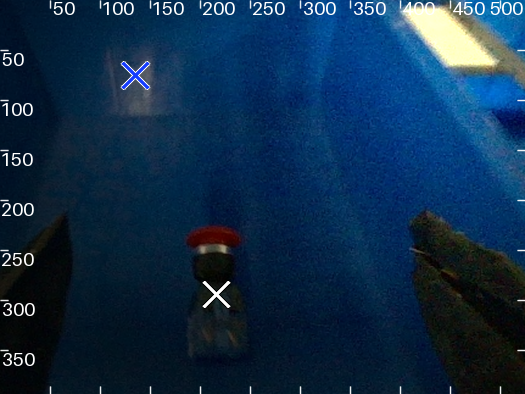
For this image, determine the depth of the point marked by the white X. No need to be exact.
~36 cm

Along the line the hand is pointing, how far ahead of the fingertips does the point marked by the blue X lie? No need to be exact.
~42 cm

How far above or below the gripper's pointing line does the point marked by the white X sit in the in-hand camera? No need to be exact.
down: 21 cm

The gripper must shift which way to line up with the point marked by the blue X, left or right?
left

